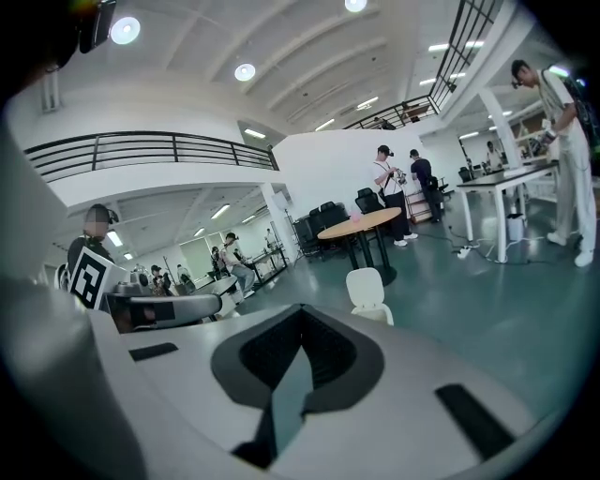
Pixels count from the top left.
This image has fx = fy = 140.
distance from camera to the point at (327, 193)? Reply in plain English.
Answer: Along the camera's viewing axis, the point at (327, 193) is 3.60 metres out.
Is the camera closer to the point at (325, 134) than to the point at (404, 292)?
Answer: No
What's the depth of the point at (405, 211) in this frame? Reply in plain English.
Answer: The distance from the camera to the point at (405, 211) is 2.01 metres.
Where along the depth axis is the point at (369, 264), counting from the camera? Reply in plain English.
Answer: Measured from the camera, the point at (369, 264) is 1.35 metres away.
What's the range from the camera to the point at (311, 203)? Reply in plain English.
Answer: From the lens, the point at (311, 203) is about 3.93 metres away.
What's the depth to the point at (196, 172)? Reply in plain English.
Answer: In camera coordinates, the point at (196, 172) has a depth of 2.08 metres.
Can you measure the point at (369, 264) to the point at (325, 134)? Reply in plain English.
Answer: In the real scene, the point at (369, 264) and the point at (325, 134) are separated by 3.50 metres, point to point.
